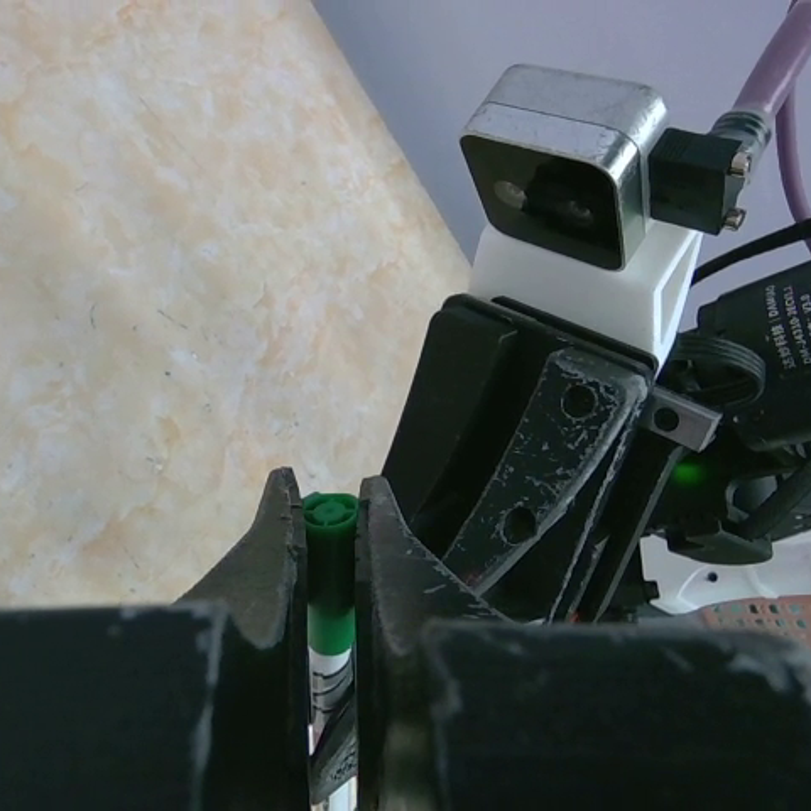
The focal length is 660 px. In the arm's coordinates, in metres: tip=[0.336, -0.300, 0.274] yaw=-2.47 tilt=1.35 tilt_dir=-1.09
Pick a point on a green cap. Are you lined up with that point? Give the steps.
Green cap: pixel (328, 544)
Going straight down, the gripper lands at: (19, 601)
Gap right in the image: about -0.028 m, after correcting for the viewing angle (in raw pixels, the point is right of the landing spot)
Gap up in the image: about -0.021 m, after correcting for the viewing angle (in raw pixels, the point is above the landing spot)
Image right, in the arm's axes = (cos(yaw), sin(yaw)) = (cos(-2.47), sin(-2.47)) = (-0.783, -0.622)
Image up, in the arm's axes = (-sin(yaw), cos(yaw)) = (0.622, -0.783)
Move = gap right * image right + gap up * image up = -0.028 * (-0.783, -0.622) + (-0.021) * (0.622, -0.783) = (0.009, 0.034) m
Goal = tip + move = (0.336, -0.300) + (0.009, 0.034) = (0.345, -0.266) m
Distance to move = sqrt(0.009^2 + 0.034^2) = 0.035 m
Lined up (within 0.02 m)? 0.035 >= 0.02, so no
